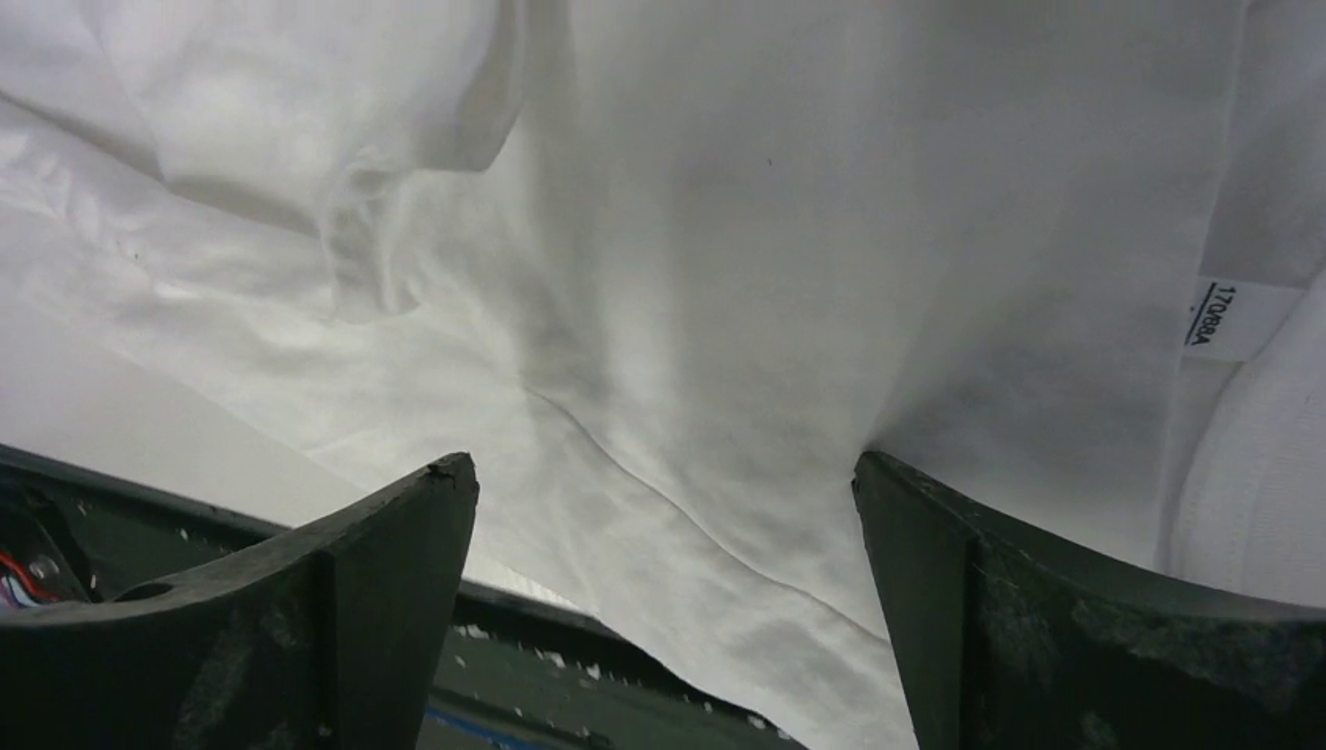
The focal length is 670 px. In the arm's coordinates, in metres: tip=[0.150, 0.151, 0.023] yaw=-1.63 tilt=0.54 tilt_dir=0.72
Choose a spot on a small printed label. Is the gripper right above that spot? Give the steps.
Small printed label: at (1212, 319)
Where the gripper would land: (694, 421)
Offset right in the image ≈ 0.098 m
Offset up in the image ≈ 0.041 m
Image right, in the arm's axes = (cos(yaw), sin(yaw)) = (cos(-1.63), sin(-1.63)) = (-0.059, -0.998)
Image up, in the arm's axes = (-sin(yaw), cos(yaw)) = (0.998, -0.059)
Move = offset right · image right + offset up · image up = 0.098 · (-0.059, -0.998) + 0.041 · (0.998, -0.059) = (0.035, -0.100) m
New position = tip + move = (0.150, 0.151) + (0.035, -0.100) = (0.185, 0.051) m
Distance to move = √(0.035² + (-0.100)²) = 0.106 m
Lined up (within 0.02 m)? 0.106 ≥ 0.02, so no
